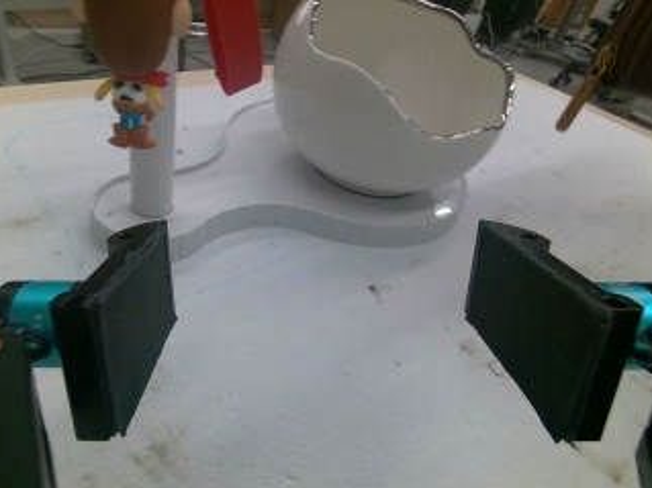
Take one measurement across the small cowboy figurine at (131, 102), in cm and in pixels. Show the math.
Real span ≈ 2.4 cm
Endpoints: (131, 78), (131, 145)
Span in the image = 145 − 78 = 67 px
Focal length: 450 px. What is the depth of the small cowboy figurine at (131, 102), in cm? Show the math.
Depth = focal length × real span / span in the image = 450 × 2.4 / 67 = 16.1 cm
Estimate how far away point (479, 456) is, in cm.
16.7
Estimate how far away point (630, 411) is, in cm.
19.7
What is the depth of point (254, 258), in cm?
22.8
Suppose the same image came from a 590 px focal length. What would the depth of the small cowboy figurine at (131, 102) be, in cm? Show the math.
Depth = focal length × real span / span in the image = 590 × 2.4 / 67 = 21.1 cm
